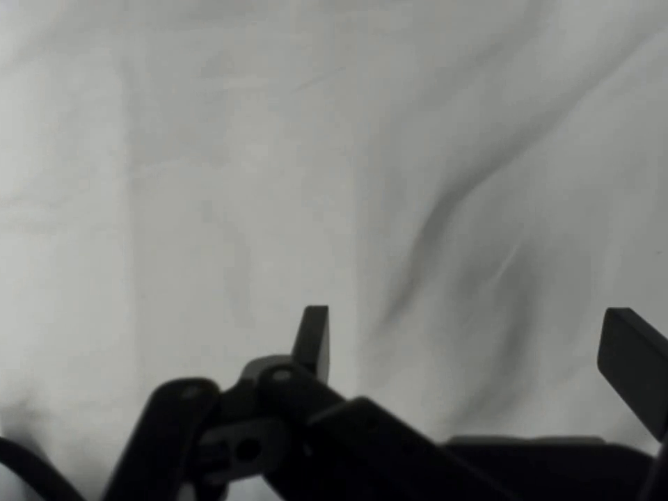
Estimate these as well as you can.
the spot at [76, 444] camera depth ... 12 inches
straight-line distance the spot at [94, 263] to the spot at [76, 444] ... 4 inches
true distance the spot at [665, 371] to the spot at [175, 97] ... 10 inches
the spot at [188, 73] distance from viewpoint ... 11 inches
